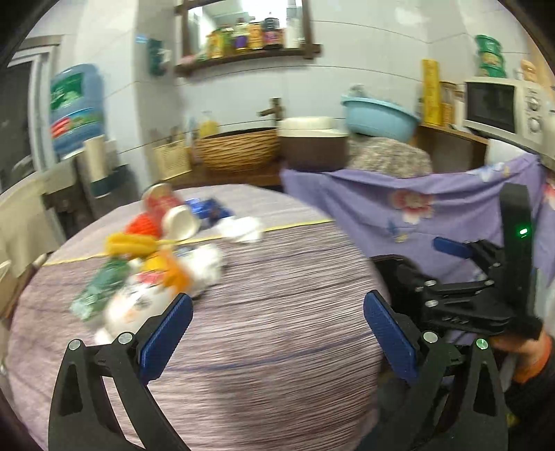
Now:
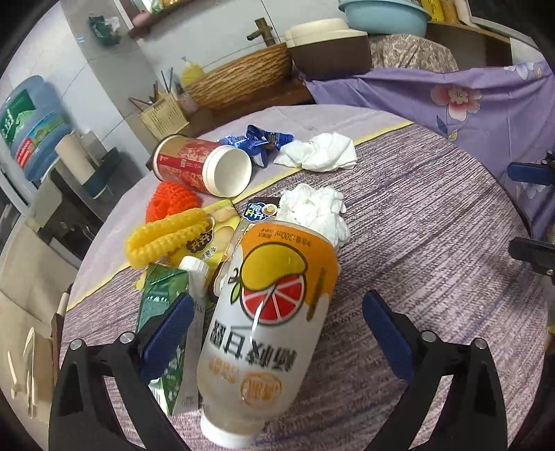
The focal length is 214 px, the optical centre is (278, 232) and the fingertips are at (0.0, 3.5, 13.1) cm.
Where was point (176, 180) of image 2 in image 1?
[151, 215]
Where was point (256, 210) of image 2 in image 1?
[181, 251]
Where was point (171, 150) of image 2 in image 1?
[155, 194]
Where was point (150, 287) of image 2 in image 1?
[110, 265]
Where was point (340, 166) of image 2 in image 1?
[244, 241]
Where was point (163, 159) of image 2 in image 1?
[147, 199]
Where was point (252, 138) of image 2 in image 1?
[205, 207]
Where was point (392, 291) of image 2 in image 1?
[220, 316]
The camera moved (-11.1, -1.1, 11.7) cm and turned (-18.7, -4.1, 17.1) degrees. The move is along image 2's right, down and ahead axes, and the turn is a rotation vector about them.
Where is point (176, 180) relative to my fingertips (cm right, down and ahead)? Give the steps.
Match in image 1: (151, 215)
Lens distortion: too large to triangulate
Depth ≈ 27.6 cm
Right of the camera ≈ -14.7 cm
Down from the camera ≈ -7.6 cm
From the fingertips = (right, down, depth) - fingertips = (-14.7, -7.6, 27.6) - (0.0, 3.5, 13.1) = (-14.7, -11.1, 14.5) cm
Would the fingertips close on that exact spot? no
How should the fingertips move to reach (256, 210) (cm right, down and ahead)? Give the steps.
Match in image 1: (181, 251)
Lens distortion: too large to triangulate
Depth ≈ 21.5 cm
Right of the camera = (x - centre x) × depth / focal length = (256 - 278) × 21.5 / 214 = -2.2 cm
Down from the camera = (y - centre y) × depth / focal length = (210 - 232) × 21.5 / 214 = -2.2 cm
From the fingertips = (right, down, depth) - fingertips = (-2.2, -2.2, 21.5) - (0.0, 3.5, 13.1) = (-2.2, -5.7, 8.4) cm
Would the fingertips close on that exact spot? no
